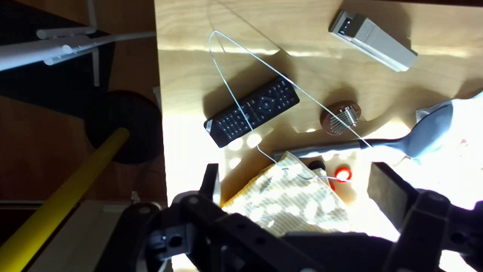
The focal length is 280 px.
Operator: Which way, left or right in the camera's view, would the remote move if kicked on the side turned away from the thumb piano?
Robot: Right
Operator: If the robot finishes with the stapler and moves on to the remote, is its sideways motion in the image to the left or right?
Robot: Left
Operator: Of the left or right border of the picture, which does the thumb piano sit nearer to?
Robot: Right
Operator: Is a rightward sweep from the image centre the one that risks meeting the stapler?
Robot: Yes
